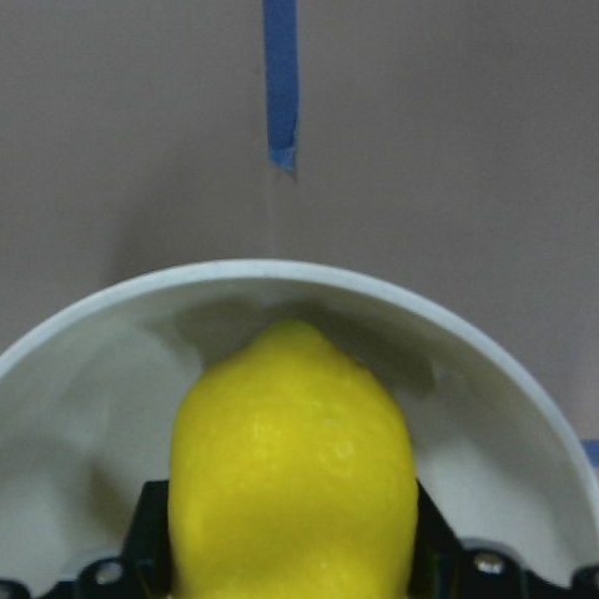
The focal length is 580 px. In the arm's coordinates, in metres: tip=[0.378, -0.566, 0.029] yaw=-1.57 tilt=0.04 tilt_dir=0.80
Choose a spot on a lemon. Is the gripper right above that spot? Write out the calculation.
Lemon: pixel (290, 461)
Where the gripper would land: (278, 508)
Gap right in the picture: about 0.002 m
Gap up in the picture: about 0.023 m
Picture right, in the arm's axes = (cos(yaw), sin(yaw)) = (cos(-1.57), sin(-1.57)) = (0.001, -1.000)
Picture up, in the arm's axes = (-sin(yaw), cos(yaw)) = (1.000, 0.001)
Move = gap right * picture right + gap up * picture up = 0.002 * (0.001, -1.000) + 0.023 * (1.000, 0.001) = (0.023, -0.002) m
New position = tip + move = (0.378, -0.566) + (0.023, -0.002) = (0.401, -0.568) m
Distance to move = sqrt(0.023^2 + (-0.002)^2) = 0.023 m
Lined up (within 0.02 m)? 0.023 >= 0.02, so no
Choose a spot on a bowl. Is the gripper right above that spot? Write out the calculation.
Bowl: pixel (23, 373)
Where the gripper would land: (278, 508)
Gap right in the picture: about -0.056 m
Gap up in the picture: about 0.045 m
Picture right, in the arm's axes = (cos(yaw), sin(yaw)) = (cos(-1.57), sin(-1.57)) = (0.001, -1.000)
Picture up, in the arm's axes = (-sin(yaw), cos(yaw)) = (1.000, 0.001)
Move = gap right * picture right + gap up * picture up = -0.056 * (0.001, -1.000) + 0.045 * (1.000, 0.001) = (0.045, 0.056) m
New position = tip + move = (0.378, -0.566) + (0.045, 0.056) = (0.423, -0.510) m
Distance to move = sqrt(0.045^2 + 0.056^2) = 0.072 m
Lined up (within 0.02 m)? 0.072 >= 0.02, so no
